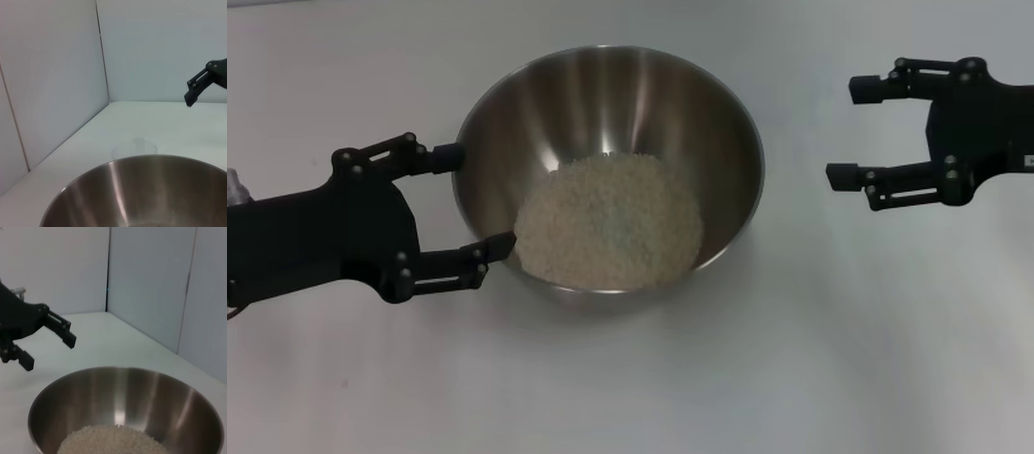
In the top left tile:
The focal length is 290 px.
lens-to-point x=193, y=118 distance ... 70.0 centimetres
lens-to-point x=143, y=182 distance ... 38.9 centimetres
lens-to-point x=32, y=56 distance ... 56.9 centimetres
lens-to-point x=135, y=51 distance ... 80.7 centimetres
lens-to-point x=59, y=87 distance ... 65.3 centimetres
